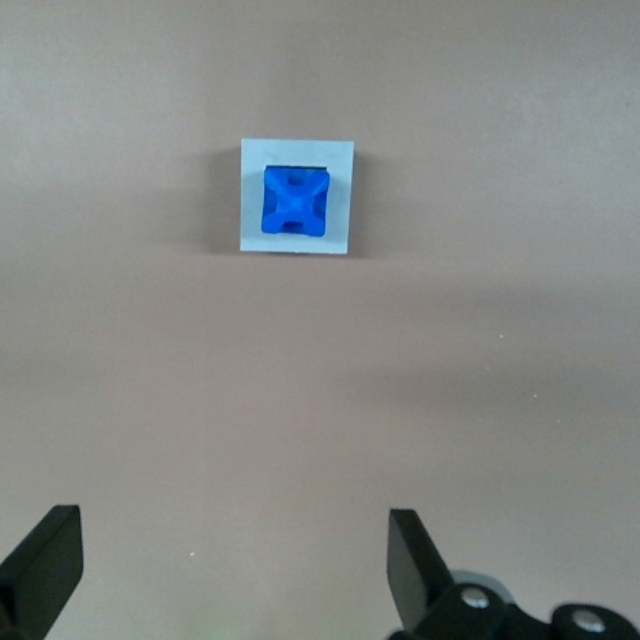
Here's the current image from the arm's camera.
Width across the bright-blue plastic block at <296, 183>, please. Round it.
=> 9 centimeters
